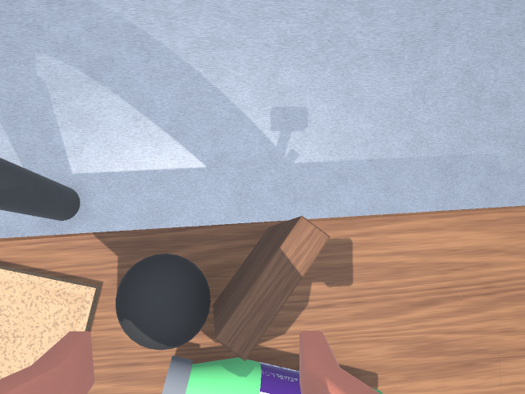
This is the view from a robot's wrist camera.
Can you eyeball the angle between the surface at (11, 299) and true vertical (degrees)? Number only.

90

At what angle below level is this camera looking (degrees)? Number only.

80

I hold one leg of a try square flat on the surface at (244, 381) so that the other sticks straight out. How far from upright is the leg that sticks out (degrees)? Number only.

42

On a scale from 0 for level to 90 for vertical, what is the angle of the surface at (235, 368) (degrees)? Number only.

65

